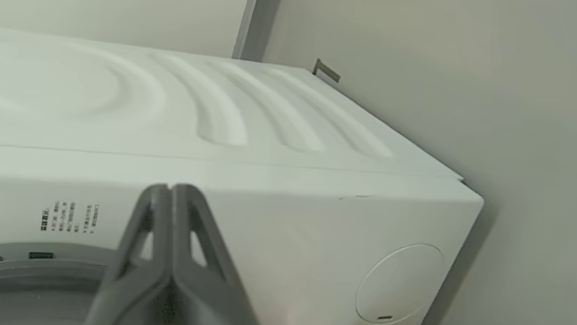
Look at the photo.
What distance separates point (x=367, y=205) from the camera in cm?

47

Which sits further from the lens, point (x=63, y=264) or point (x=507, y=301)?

point (x=507, y=301)

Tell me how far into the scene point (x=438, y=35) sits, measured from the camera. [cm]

70

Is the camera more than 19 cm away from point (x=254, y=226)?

yes

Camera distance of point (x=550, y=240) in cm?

55

